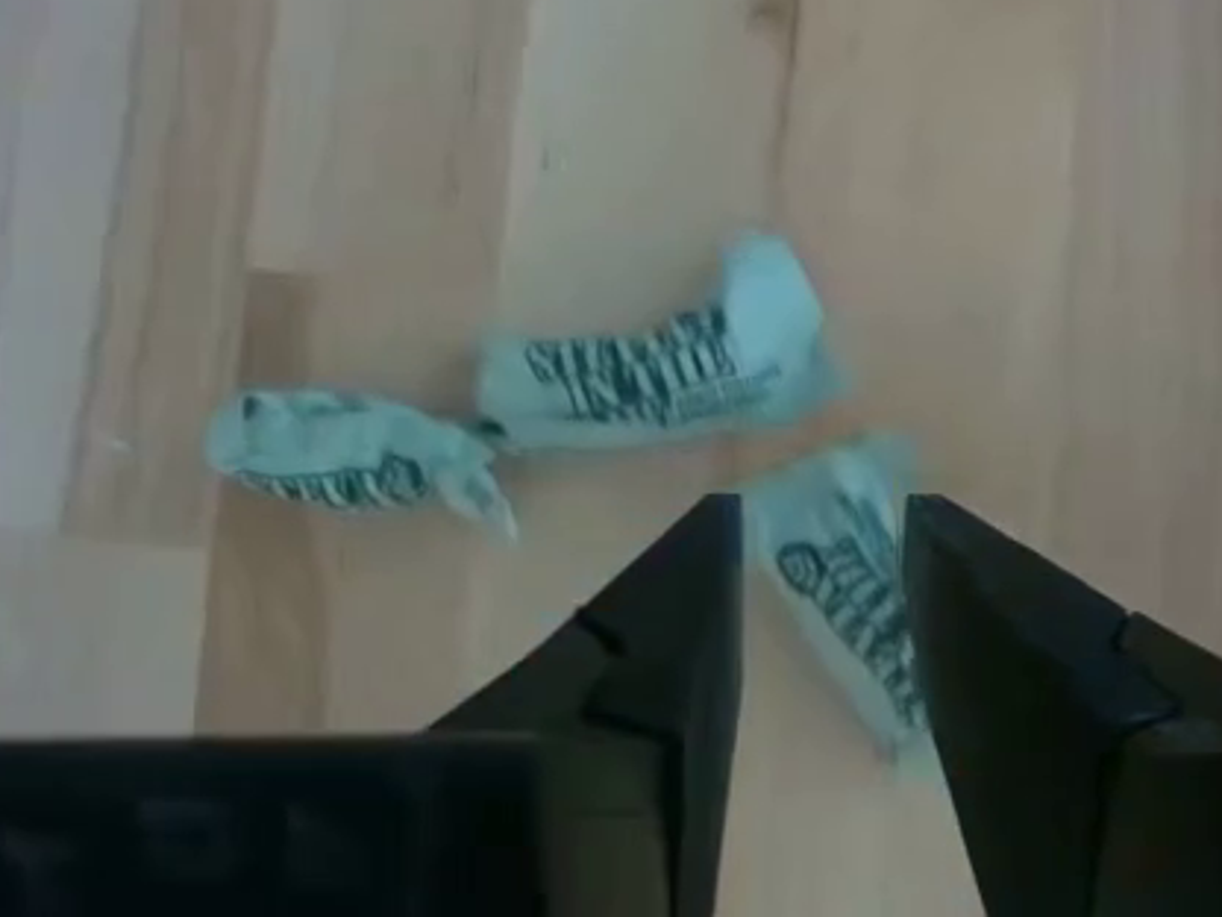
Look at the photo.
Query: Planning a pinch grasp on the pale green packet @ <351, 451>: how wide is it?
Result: Probably around 1.8 cm.
